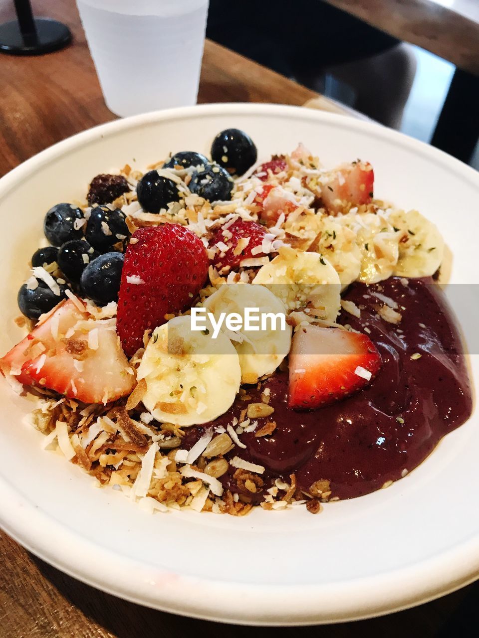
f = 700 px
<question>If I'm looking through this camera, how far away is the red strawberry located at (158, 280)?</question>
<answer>18.7 centimetres</answer>
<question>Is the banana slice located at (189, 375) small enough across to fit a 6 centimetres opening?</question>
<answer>yes</answer>
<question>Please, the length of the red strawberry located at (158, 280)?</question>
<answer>3.7 centimetres</answer>
